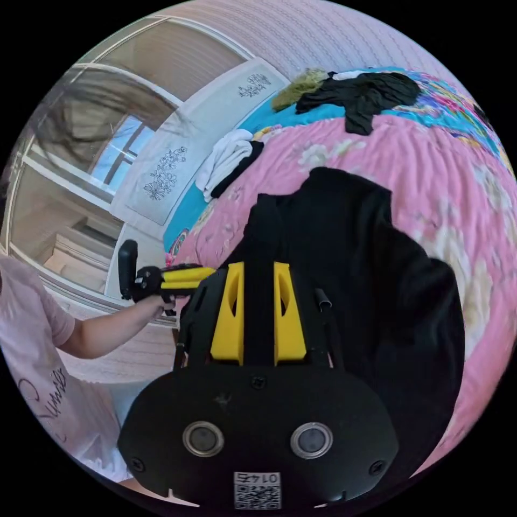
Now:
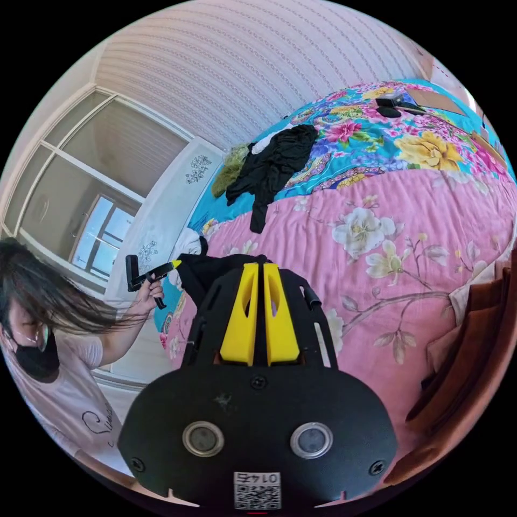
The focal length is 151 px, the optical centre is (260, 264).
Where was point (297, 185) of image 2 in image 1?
[411, 112]
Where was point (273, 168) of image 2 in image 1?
[374, 90]
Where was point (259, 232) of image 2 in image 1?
[365, 134]
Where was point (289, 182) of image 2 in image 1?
[399, 108]
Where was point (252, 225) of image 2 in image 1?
[349, 127]
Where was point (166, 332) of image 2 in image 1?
[175, 252]
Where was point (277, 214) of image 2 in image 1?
[390, 125]
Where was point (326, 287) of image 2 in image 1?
[477, 227]
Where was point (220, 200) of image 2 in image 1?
[283, 112]
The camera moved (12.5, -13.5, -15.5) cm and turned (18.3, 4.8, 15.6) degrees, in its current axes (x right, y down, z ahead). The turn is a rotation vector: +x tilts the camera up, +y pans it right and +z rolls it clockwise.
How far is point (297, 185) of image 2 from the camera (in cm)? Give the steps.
In image 1: (411, 112)
Lens distortion: too large to triangulate
Depth by eye ≈ 40.5 cm
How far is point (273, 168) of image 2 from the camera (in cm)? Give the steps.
In image 1: (374, 90)
Lens distortion: too large to triangulate
Depth by eye ≈ 49.9 cm
